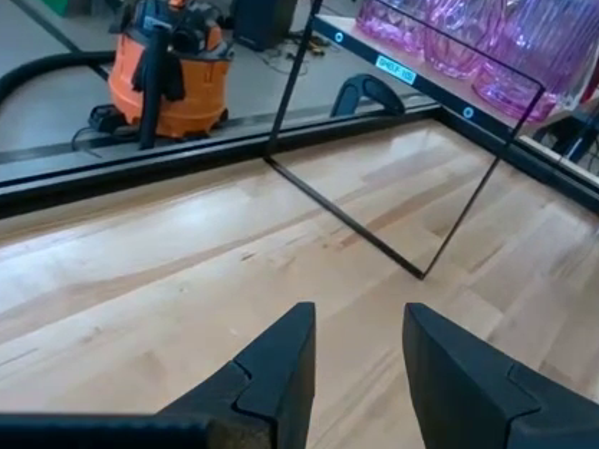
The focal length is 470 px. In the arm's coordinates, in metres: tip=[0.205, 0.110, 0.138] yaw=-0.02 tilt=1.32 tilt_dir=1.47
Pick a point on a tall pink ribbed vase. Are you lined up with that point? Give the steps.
Tall pink ribbed vase: pixel (545, 43)
Where the gripper would land if it went straight down: below the picture
Error right in the picture ≈ 0.138 m
Error up in the picture ≈ 0.273 m
Picture right, in the arm's axes = (cos(yaw), sin(yaw)) = (cos(-0.02), sin(-0.02)) = (1.000, -0.020)
Picture up, in the arm's axes = (-sin(yaw), cos(yaw)) = (0.020, 1.000)
Move = error right × picture right + error up × picture up = 0.138 × (1.000, -0.020) + 0.273 × (0.020, 1.000) = (0.143, 0.270) m
Target = tip + move = (0.205, 0.110) + (0.143, 0.270) = (0.348, 0.380) m
Distance to move = √(0.143² + 0.270²) = 0.306 m
Lined up (within 0.02 m)? 0.306 ≥ 0.02, so no
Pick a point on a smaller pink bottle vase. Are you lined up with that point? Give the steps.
Smaller pink bottle vase: pixel (385, 25)
Where the gripper would land if it went straight down: below the picture
Error right in the picture ≈ 0.038 m
Error up in the picture ≈ 0.348 m
Picture right, in the arm's axes = (cos(yaw), sin(yaw)) = (cos(-0.02), sin(-0.02)) = (1.000, -0.020)
Picture up, in the arm's axes = (-sin(yaw), cos(yaw)) = (0.020, 1.000)
Move = error right × picture right + error up × picture up = 0.038 × (1.000, -0.020) + 0.348 × (0.020, 1.000) = (0.045, 0.347) m
Target = tip + move = (0.205, 0.110) + (0.045, 0.347) = (0.250, 0.457) m
Distance to move = √(0.045² + 0.347²) = 0.350 m
Lined up (within 0.02 m)? 0.350 ≥ 0.02, so no
